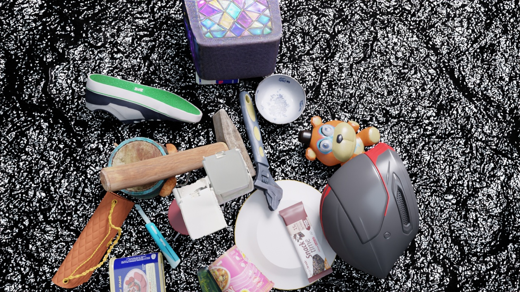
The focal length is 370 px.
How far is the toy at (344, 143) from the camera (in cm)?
81.3
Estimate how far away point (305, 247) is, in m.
0.77
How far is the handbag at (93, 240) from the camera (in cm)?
69.6
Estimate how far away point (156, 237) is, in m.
0.75
